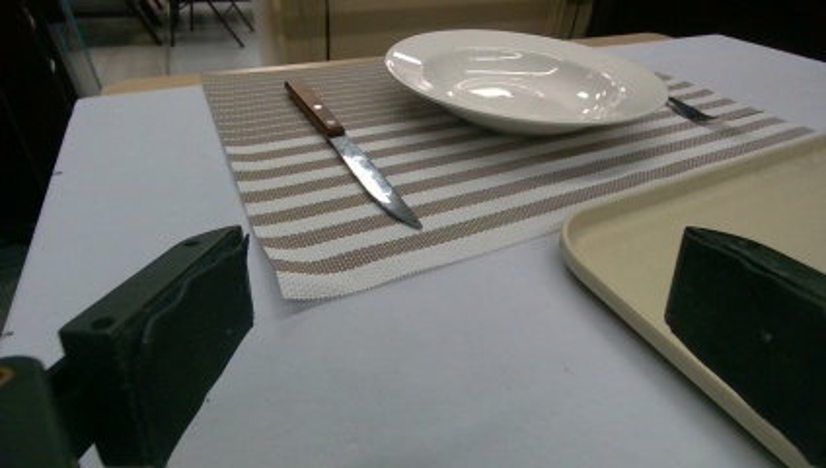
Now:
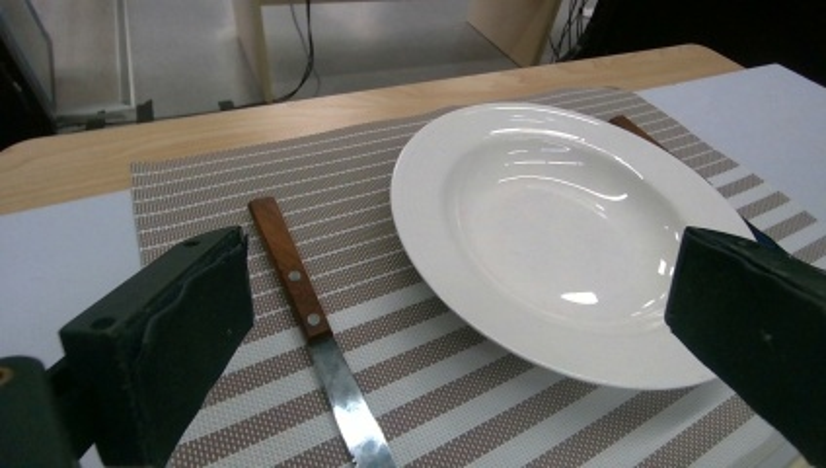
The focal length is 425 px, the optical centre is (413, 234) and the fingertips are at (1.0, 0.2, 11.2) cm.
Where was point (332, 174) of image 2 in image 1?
[346, 80]
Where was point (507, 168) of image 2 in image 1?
[475, 67]
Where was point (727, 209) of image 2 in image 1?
[654, 82]
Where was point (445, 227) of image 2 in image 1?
[427, 78]
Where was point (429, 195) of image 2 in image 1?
[415, 65]
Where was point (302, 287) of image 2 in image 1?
[324, 111]
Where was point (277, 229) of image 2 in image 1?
[305, 90]
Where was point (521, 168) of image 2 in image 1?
[485, 68]
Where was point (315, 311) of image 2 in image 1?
[332, 119]
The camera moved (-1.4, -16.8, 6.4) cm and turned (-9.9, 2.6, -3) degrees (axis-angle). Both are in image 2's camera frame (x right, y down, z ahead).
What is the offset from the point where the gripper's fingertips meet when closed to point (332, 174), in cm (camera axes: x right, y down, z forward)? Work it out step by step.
In image 1: (346, 80)
Lens distortion: small
Corrected for the turn = (346, 80) rotated by (9.9, -2.6, 3) degrees = (330, -16)
Shift in y = -16 - 174 = -190 px
Pixels from centre = -16 - 234 = -250 px
Depth = (focal length * move down - pixels from centre * move ahead) / shift = (425 * (-16.8) - (-250) * 6.4) / (-190) = (-7140 - (-1600)) / (-190) = -5540 / (-190) = 29.2 cm
Right of the camera = (x - centre x) * depth / focal length = (332 - 413) * 29.2 / 425 = -5.6 cm
Down from the camera = (y - centre y) * depth / focal length = (174 - 234) * 29.2 / 425 = -4.1 cm
Offset = (right, down, depth) - fingertips = (-5.6, -4.1, 29.2) - (1.0, 0.2, 11.2) = (-6.6, -4.3, 18.0) cm
Between the fingers? no
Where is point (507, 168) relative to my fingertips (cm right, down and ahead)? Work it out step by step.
In image 1: (475, 67)
Lens distortion: small
Corrected for the turn = (475, 67) rotated by (9.9, -2.6, 3) degrees = (471, -20)
Shift in y = -20 - 168 = -188 px
Pixels from centre = -20 - 234 = -254 px
Depth = (focal length * move down - pixels from centre * move ahead) / shift = (425 * (-16.8) - (-254) * 6.4) / (-188) = (-7140 - (-1625.6)) / (-188) = -5514.4 / (-188) = 29.3 cm
Right of the camera = (x - centre x) * depth / focal length = (507 - 413) * 29.3 / 425 = 6.5 cm
Down from the camera = (y - centre y) * depth / focal length = (168 - 234) * 29.3 / 425 = -4.6 cm
Offset = (right, down, depth) - fingertips = (6.5, -4.6, 29.3) - (1.0, 0.2, 11.2) = (5.5, -4.8, 18.1) cm
Between the fingers? no
